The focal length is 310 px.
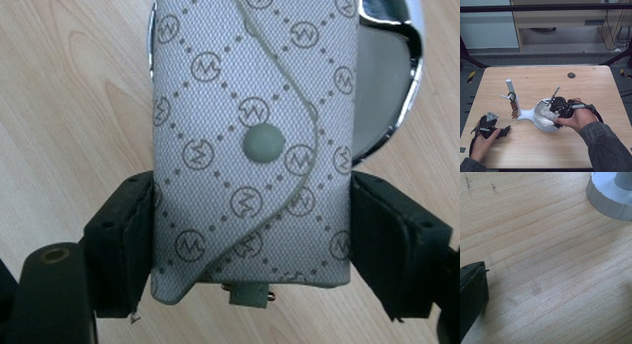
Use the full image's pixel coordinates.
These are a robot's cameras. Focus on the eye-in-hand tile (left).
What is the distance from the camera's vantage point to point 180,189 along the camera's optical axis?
0.275 ft

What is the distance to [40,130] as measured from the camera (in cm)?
21.8

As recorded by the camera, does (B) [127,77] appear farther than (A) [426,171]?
No

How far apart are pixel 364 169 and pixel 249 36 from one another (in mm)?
198

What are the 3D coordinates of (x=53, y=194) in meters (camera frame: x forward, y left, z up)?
(0.220, 0.125, -0.016)

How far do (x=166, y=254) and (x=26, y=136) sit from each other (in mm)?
188

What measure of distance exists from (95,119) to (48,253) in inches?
6.95

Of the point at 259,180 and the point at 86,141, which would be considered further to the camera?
the point at 86,141

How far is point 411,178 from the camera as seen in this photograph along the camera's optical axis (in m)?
0.254

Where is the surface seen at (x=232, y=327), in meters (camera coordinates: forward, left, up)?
(0.238, -0.002, -0.119)

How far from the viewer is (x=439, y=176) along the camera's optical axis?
0.844ft

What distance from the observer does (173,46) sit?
8.4 centimetres

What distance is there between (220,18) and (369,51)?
81 millimetres

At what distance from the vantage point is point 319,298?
0.808 ft

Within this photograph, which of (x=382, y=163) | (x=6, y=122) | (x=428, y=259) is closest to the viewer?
(x=428, y=259)

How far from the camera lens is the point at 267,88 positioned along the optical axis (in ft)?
0.270

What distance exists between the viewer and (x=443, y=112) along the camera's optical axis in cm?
25.7
